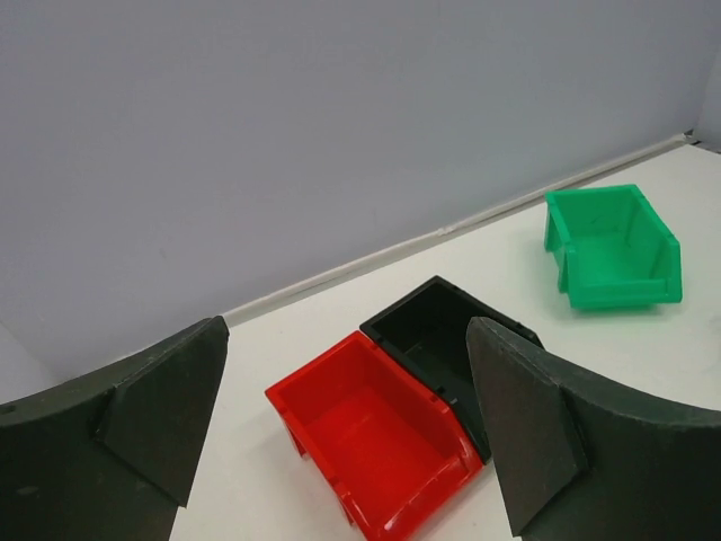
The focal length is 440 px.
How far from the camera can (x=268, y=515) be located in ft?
1.38

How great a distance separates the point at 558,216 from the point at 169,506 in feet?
1.86

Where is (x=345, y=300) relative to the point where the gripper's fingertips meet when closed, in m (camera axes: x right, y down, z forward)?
(-0.021, 0.018, 0.490)

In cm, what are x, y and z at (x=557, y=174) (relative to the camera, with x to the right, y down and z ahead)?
(34.4, -18.3, 78.0)

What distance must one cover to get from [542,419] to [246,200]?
1.807 feet

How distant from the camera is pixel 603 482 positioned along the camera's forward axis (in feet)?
0.22

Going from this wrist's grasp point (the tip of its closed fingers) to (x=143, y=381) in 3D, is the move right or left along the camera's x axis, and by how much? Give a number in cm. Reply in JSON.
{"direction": "left", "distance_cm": 4.2}

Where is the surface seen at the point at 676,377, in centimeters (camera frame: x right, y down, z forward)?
(32.4, 10.4, 45.2)

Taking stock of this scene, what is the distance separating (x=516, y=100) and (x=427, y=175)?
0.17 m

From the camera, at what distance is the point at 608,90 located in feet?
2.35

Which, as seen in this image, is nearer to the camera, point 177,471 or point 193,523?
point 177,471

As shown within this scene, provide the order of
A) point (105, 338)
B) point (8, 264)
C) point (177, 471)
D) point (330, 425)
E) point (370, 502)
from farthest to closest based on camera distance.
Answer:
point (105, 338) → point (8, 264) → point (330, 425) → point (370, 502) → point (177, 471)

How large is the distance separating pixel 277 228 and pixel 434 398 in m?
0.35

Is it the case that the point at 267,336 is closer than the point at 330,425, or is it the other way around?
the point at 330,425

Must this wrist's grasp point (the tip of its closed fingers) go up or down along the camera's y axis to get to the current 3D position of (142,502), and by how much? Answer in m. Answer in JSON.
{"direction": "down", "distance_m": 0.033}

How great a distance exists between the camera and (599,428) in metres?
0.07

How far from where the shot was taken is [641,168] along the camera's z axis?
763 millimetres

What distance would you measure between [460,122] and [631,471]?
64.6 cm

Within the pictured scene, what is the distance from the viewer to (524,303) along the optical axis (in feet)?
1.87

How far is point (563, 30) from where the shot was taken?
24.67 inches

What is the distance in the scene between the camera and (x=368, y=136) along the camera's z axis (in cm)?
60.5

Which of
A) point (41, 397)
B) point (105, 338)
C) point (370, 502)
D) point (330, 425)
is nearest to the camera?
point (41, 397)

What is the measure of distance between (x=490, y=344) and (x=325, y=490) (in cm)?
36.4

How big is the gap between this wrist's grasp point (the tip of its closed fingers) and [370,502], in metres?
0.32

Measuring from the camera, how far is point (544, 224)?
69.0cm

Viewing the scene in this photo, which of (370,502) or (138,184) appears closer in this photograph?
(370,502)

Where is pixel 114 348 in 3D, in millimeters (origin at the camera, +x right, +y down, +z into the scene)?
(-364, 105, 639)
